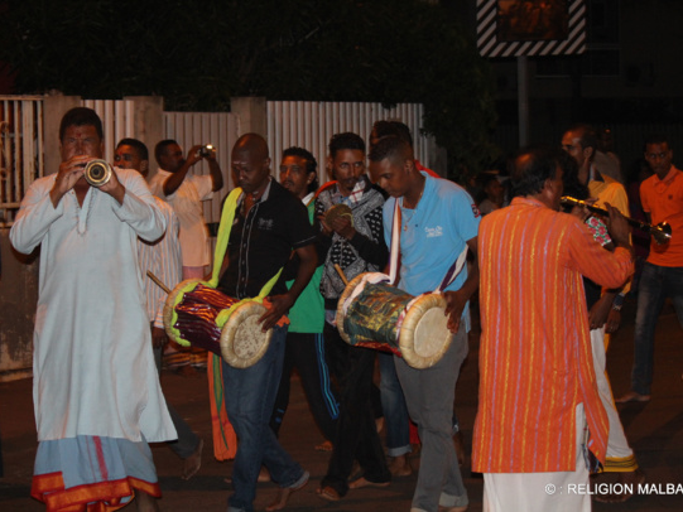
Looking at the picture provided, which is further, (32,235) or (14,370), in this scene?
(14,370)

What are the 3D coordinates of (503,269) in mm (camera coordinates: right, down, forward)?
(723, 59, 4930)

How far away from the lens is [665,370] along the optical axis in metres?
10.8

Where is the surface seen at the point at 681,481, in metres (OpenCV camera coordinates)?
(2.15, 1.43, 6.98)

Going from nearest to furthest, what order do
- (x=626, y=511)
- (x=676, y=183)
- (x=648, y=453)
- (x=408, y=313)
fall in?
1. (x=408, y=313)
2. (x=626, y=511)
3. (x=648, y=453)
4. (x=676, y=183)

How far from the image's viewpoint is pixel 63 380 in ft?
18.6

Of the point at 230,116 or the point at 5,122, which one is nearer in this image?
the point at 5,122

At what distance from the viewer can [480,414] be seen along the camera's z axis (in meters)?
5.09

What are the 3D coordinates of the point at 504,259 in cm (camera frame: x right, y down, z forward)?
(73, 1, 492)

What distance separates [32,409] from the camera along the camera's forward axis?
9.39 metres

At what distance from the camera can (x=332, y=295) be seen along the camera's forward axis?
23.1ft

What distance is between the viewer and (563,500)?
4.90 meters

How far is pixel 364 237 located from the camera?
22.0 feet

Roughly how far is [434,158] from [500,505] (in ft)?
39.0

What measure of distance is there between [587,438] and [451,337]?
1.01 metres

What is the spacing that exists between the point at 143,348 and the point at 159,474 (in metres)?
1.94

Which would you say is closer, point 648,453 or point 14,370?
point 648,453

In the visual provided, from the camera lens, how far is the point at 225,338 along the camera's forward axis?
582cm

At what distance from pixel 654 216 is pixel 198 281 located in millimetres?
5105

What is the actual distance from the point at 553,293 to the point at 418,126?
462 inches

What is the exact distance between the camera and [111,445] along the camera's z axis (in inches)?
225

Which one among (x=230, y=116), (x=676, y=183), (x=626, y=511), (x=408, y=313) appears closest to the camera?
(x=408, y=313)

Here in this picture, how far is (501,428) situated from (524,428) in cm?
11
